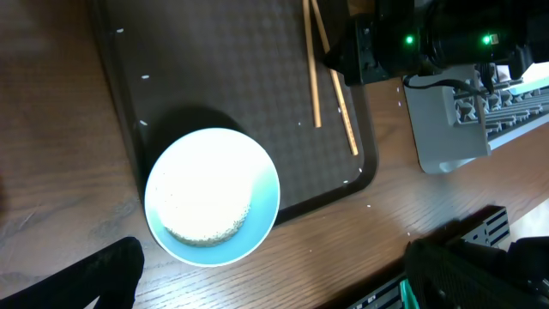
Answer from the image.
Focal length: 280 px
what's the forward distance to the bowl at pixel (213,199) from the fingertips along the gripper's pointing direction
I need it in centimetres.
15.7 centimetres
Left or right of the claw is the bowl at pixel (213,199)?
left
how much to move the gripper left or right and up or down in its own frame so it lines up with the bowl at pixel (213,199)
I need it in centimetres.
6.2 centimetres to the left and 8.8 centimetres down
